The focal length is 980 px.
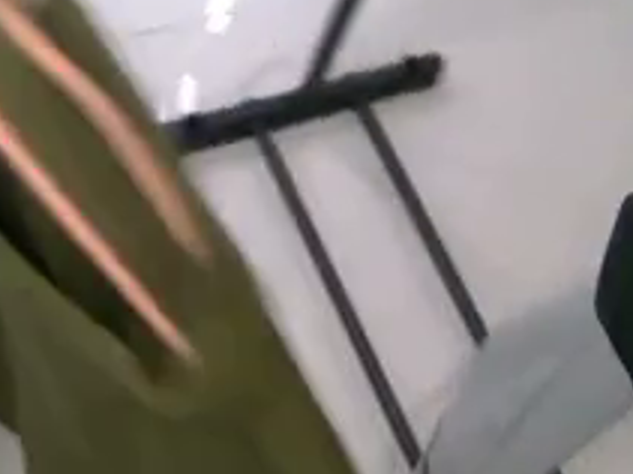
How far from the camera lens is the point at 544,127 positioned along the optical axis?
1352 mm

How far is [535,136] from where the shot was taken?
1341 millimetres

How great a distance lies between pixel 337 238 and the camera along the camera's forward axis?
1.196 m

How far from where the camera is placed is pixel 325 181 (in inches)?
48.24

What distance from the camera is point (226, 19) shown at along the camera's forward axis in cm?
129.0

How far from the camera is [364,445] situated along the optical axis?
1105 millimetres

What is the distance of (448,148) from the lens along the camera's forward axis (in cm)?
129.9

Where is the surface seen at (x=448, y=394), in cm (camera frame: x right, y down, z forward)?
(14.8, 18.2, 115.0)

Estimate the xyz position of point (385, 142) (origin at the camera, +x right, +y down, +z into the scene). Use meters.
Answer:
(0.084, -0.121, 1.271)

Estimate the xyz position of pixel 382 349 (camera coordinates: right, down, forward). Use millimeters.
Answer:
(73, 131, 1151)

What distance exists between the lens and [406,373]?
1146mm

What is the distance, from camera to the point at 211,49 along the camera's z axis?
1263 millimetres
